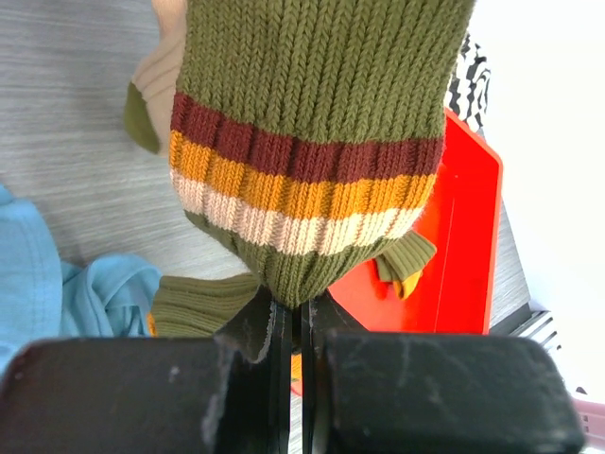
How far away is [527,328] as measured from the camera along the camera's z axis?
71.7 centimetres

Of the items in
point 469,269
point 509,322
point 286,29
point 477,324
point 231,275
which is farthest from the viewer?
point 509,322

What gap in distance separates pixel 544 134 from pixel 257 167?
80.1 centimetres

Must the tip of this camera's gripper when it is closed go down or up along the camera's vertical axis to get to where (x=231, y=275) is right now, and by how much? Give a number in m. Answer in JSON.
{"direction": "down", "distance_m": 0.032}

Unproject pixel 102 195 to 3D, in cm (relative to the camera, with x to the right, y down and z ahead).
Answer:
(-18.6, -3.1, 34.1)

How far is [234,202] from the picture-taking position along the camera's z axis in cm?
9.3

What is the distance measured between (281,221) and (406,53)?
45mm

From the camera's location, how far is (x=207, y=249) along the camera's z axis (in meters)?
0.39

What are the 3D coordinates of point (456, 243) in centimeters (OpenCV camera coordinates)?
(24.8, 2.4, 60.2)

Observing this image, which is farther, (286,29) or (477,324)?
(477,324)

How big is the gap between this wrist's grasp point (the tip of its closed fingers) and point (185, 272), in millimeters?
251

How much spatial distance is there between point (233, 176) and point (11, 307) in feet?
0.77

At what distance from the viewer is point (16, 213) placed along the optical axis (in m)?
0.28

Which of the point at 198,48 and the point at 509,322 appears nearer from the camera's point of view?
the point at 198,48

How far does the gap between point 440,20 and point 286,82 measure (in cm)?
3.3

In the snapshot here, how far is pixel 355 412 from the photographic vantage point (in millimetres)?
30

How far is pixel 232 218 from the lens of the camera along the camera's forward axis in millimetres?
95

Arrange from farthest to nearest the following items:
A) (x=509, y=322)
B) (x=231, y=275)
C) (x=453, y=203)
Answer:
1. (x=509, y=322)
2. (x=453, y=203)
3. (x=231, y=275)

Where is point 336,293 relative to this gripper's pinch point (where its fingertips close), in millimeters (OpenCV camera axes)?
(44, 62, 313)

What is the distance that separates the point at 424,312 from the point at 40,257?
0.48m

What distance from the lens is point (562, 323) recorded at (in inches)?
29.89

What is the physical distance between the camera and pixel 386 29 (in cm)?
7.1

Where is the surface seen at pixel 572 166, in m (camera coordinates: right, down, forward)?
(0.500, -0.115, 0.682)

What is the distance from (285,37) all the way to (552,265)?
853 millimetres

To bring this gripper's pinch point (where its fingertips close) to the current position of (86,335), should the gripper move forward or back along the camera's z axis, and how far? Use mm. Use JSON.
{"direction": "forward", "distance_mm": 127}

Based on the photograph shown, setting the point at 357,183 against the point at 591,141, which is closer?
the point at 357,183

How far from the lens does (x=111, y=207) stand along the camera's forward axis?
13.52 inches
